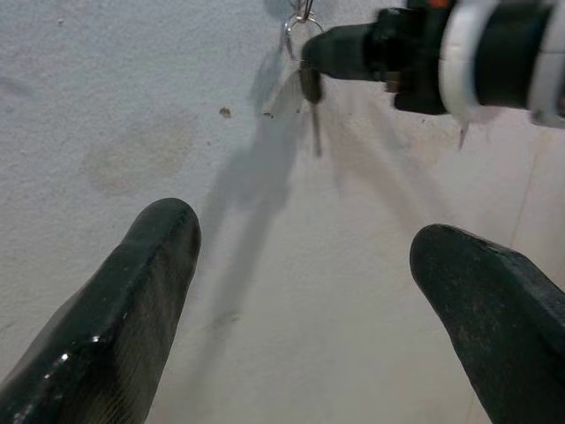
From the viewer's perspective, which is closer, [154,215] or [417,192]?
[154,215]

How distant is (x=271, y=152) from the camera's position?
0.28m

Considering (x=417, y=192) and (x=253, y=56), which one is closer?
(x=253, y=56)

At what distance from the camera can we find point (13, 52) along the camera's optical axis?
18.5cm

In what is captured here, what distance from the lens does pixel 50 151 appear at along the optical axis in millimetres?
208

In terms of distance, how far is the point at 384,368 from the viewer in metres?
0.48

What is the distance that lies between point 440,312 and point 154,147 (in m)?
0.20

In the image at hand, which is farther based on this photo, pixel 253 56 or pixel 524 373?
pixel 253 56

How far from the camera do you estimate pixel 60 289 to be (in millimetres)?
240

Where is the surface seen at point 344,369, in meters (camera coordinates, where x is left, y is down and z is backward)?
(-0.074, 0.192, -0.437)

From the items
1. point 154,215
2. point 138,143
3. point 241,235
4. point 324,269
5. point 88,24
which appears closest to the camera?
point 154,215

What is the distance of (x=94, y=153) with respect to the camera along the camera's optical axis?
0.22m

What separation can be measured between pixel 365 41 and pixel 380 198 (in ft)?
0.64

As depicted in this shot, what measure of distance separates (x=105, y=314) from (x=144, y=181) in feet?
0.64

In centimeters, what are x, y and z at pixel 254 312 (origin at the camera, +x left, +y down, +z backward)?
(2.7, 9.2, -33.2)

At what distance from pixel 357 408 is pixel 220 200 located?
1.236ft

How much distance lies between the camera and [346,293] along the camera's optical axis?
385 mm

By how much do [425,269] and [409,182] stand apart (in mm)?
288

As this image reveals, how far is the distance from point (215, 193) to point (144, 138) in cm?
6.4

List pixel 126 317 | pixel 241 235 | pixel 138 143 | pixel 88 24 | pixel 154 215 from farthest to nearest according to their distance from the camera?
pixel 241 235
pixel 138 143
pixel 88 24
pixel 154 215
pixel 126 317

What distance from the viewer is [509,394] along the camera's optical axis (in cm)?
6.7

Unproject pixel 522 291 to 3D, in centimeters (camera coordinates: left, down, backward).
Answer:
(-4.4, 1.5, -6.6)

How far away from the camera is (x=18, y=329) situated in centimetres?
23.7
